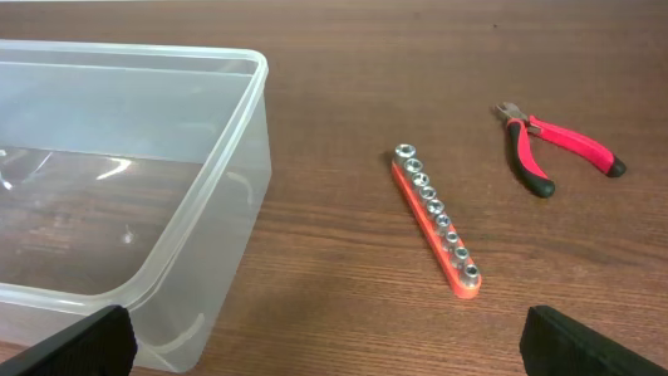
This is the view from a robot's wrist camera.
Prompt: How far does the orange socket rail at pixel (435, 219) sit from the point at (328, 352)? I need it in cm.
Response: 10.6 cm.

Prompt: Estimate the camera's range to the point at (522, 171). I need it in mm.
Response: 307 mm.

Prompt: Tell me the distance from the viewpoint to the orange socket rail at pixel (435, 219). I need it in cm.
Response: 26.8 cm.

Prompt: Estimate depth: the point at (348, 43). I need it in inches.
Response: 18.8 in.

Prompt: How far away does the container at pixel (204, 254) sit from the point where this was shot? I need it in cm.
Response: 20.0 cm.

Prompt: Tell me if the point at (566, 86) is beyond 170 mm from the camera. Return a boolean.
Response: True

